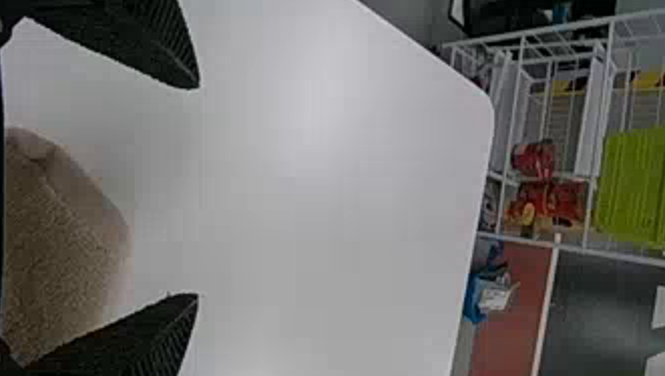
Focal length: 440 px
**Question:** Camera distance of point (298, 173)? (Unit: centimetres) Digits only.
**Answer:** 32.2

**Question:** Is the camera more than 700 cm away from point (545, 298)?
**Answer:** no

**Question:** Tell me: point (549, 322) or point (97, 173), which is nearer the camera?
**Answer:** point (97, 173)

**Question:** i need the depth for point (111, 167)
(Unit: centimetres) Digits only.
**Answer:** 24.1

